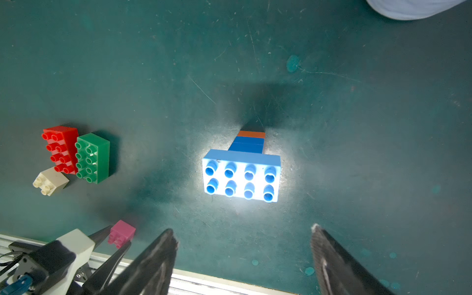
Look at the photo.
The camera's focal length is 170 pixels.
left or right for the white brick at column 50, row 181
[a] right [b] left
b
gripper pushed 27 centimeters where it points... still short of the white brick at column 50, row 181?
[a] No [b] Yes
a
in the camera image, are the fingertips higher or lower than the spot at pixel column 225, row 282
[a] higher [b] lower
a
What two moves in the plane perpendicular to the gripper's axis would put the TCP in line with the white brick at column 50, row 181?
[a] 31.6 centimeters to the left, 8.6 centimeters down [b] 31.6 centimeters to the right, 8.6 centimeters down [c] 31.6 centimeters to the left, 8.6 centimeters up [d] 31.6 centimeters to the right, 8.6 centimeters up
a
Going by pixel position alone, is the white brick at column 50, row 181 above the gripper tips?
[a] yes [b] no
a
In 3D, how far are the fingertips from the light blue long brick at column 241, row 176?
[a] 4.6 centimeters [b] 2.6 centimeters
a
